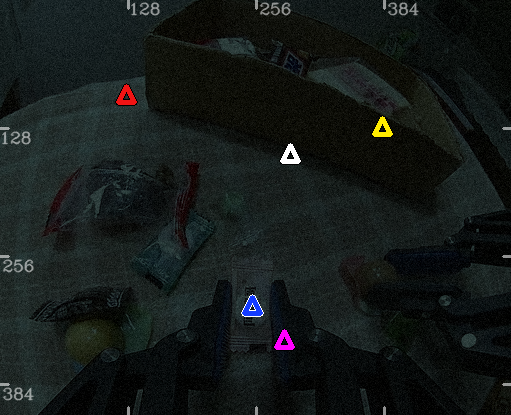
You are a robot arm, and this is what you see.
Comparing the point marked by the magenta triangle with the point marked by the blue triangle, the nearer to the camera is the point marked by the magenta triangle.
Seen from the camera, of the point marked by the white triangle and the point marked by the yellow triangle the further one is the point marked by the white triangle.
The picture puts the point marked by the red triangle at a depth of 178 millimetres.
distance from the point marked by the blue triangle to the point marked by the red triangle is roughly 189 millimetres
